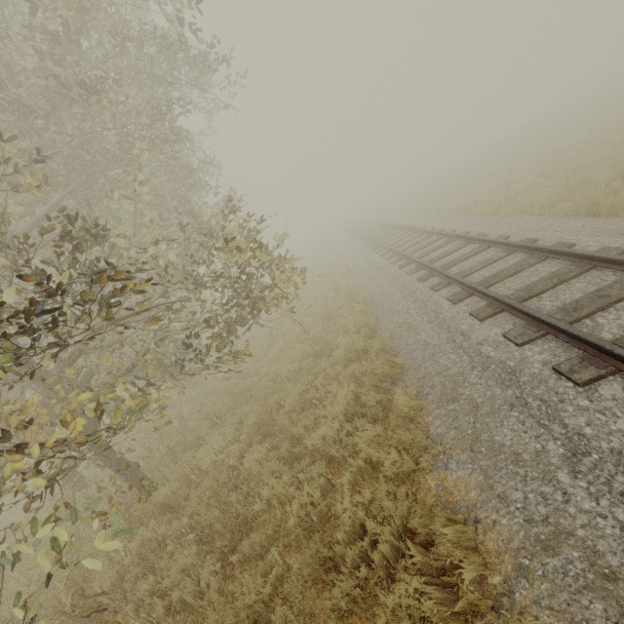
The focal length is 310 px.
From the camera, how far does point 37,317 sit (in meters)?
2.48

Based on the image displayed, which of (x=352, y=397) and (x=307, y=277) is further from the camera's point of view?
(x=307, y=277)

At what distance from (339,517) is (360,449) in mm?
1229

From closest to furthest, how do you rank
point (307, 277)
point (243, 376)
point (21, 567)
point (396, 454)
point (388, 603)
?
point (388, 603), point (396, 454), point (21, 567), point (243, 376), point (307, 277)

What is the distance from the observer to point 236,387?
9195 mm

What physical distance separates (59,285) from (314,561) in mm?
3771

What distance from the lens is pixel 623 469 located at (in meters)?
2.62

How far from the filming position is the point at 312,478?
4957mm

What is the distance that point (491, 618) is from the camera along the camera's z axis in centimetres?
254

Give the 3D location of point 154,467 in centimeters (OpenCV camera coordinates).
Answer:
(-417, 412, 826)

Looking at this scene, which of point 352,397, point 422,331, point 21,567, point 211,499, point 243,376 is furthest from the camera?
point 243,376

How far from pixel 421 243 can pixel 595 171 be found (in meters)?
5.72

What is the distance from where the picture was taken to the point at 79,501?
2777 mm

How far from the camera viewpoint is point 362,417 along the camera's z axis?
5852 mm

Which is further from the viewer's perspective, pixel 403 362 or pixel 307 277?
pixel 307 277

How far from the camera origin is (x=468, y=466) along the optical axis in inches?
138

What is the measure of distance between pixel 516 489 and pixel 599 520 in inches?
23.7

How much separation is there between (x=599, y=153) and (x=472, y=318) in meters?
10.4

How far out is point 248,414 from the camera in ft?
24.7

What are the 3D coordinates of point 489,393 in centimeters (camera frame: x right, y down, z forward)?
(238, 109, 417)

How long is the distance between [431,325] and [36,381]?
304 inches

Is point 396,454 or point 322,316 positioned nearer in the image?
point 396,454

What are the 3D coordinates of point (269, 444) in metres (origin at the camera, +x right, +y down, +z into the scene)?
(-0.87, 2.70, 6.39)
